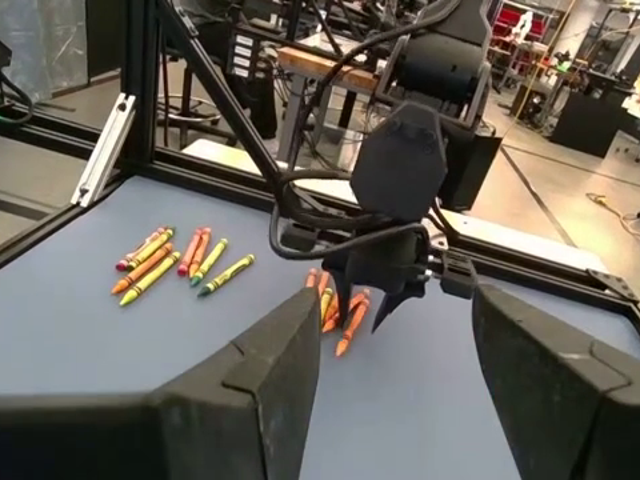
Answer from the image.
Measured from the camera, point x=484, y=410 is 0.386 m away.
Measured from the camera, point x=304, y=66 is 1.749 m away.
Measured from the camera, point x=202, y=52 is 0.525 m away.
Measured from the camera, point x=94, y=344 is 0.358 m away.
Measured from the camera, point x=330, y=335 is 0.425 m away.
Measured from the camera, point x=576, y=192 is 3.939 m away.
